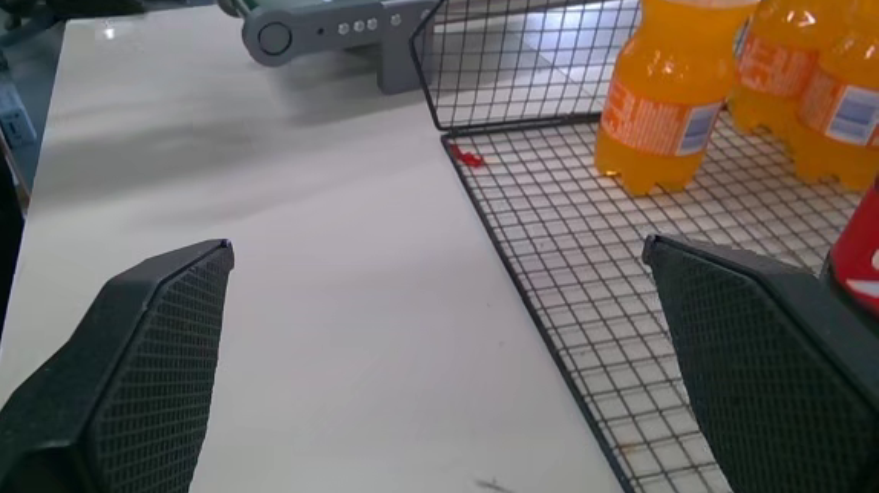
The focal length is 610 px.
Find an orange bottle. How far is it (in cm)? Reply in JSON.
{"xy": [663, 72], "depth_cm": 31.2}
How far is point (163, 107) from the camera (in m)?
0.446
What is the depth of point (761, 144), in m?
0.407
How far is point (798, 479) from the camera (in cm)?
6.5
